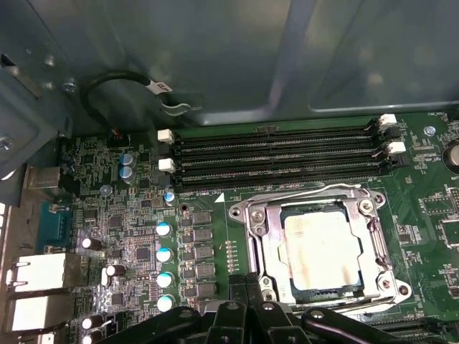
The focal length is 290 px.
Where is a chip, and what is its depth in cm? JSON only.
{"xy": [201, 218], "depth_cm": 17.1}
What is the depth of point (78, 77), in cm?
14.2
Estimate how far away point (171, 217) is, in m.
0.18
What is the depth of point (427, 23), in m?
0.13
